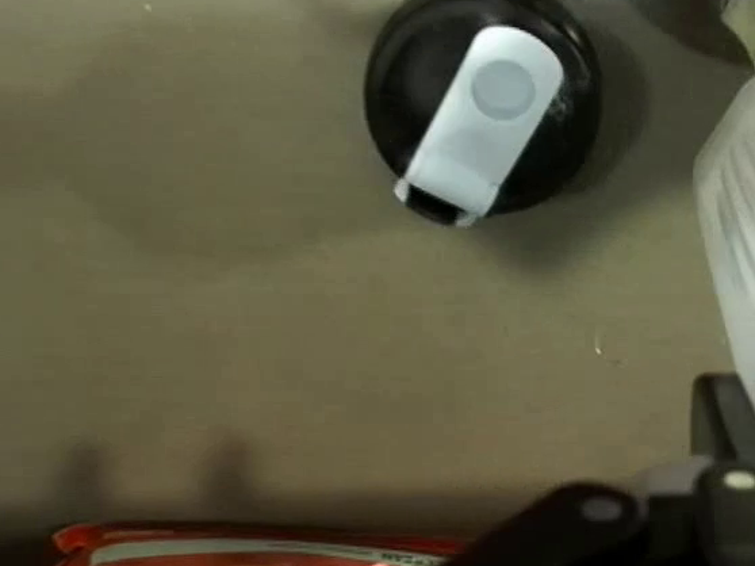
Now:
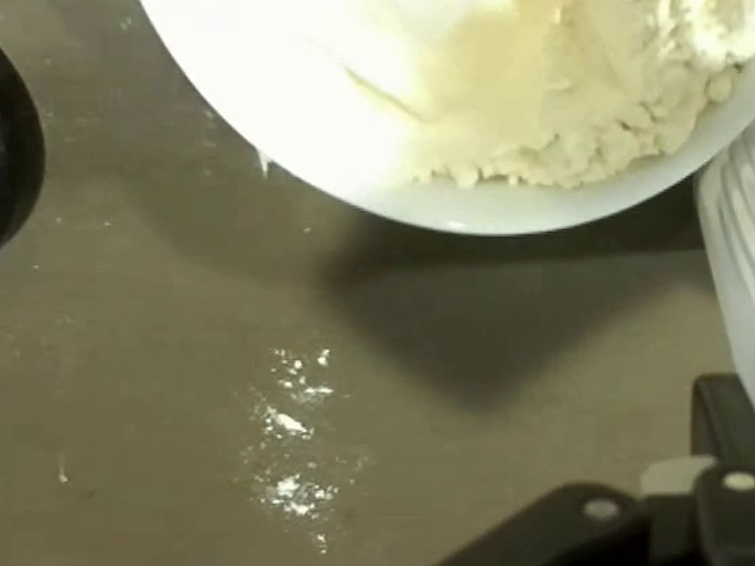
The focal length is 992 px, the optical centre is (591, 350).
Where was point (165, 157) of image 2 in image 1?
[688, 85]
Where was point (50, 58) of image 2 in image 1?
[612, 23]
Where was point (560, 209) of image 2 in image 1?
out of view
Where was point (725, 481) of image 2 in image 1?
on the gripper
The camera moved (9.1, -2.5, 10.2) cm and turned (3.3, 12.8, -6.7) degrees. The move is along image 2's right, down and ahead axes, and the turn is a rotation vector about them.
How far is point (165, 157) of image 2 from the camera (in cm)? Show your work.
Same point in image 1: (688, 85)
Lens distortion: small
Without the rotation = (688, 85) rotated by (-3.3, -12.8, 6.7) degrees = (493, 145)
Shift in x = 493 - 165 = 328 px
Pixels from centre = 493 - 591 = -98 px
Depth = (focal length * move right - pixels from centre * move ahead) / shift = (992 * 9.1 - (-98) * 10.2) / 328 = (9027.2 - (-999.6)) / 328 = 10026.8 / 328 = 30.6 cm
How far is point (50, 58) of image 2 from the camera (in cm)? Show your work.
Same point in image 1: (612, 23)
Lens distortion: small
Without the rotation = (612, 23) rotated by (-3.3, -12.8, 6.7) degrees = (425, 72)
Shift in x = 425 - 50 = 375 px
Pixels from centre = 425 - 591 = -166 px
Depth = (focal length * move right - pixels from centre * move ahead) / shift = (992 * 9.1 - (-166) * 10.2) / 375 = (9027.2 - (-1693.2)) / 375 = 10720.4 / 375 = 28.6 cm
